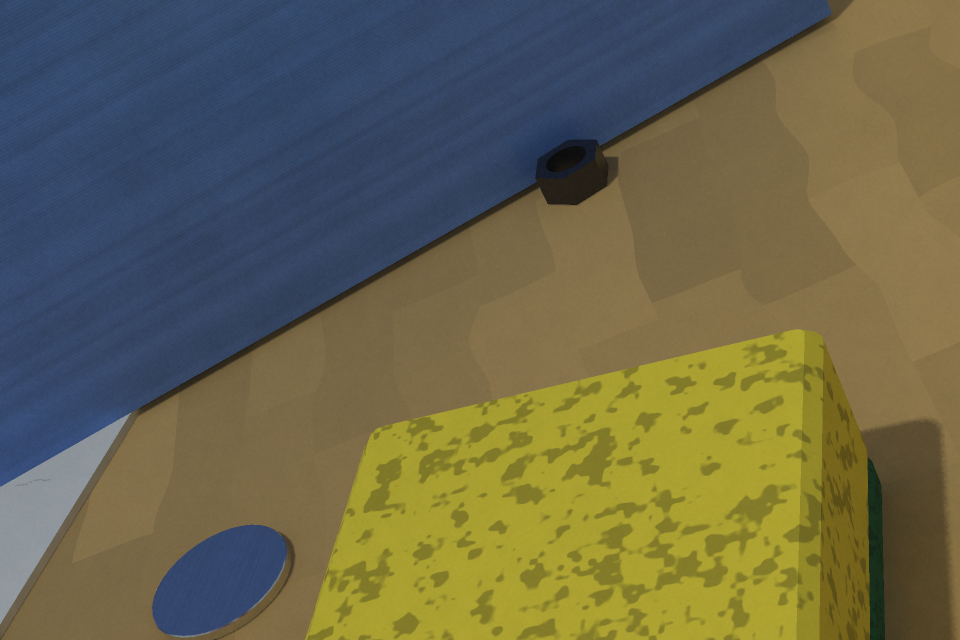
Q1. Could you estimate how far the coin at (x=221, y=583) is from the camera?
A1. The depth is 30.5 cm.

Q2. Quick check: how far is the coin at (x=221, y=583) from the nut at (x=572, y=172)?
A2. I'd say 10.9 cm.

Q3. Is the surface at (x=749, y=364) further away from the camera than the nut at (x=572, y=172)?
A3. Nope.

